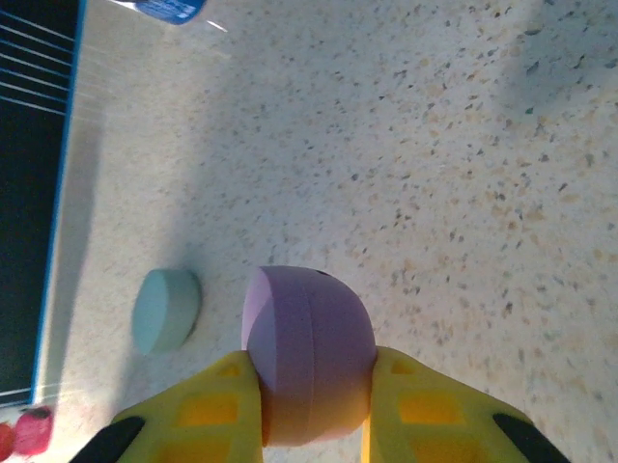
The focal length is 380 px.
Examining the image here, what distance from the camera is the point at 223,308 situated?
21.9cm

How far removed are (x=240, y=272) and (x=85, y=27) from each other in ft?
1.600

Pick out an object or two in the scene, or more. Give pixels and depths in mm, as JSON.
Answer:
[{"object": "lilac case", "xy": [307, 328], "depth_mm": 80}]

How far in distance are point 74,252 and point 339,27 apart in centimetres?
41.5

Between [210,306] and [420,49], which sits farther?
[210,306]

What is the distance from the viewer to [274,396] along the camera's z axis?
0.073m

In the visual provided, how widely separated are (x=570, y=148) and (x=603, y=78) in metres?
0.019

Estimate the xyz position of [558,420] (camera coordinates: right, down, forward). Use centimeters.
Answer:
(6.8, 5.1, 10.3)

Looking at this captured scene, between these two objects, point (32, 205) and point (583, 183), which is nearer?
point (583, 183)

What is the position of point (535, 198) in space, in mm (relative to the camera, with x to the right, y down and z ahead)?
(67, -11, 111)

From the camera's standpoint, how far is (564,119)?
0.108 meters

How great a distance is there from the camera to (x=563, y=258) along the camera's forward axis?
10.5 cm

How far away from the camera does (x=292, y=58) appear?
195 mm

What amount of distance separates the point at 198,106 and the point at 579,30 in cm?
22.0

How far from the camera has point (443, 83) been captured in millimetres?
135

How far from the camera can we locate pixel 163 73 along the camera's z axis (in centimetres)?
30.7

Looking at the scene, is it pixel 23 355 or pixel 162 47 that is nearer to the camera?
pixel 162 47

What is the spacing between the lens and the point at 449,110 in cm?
13.3
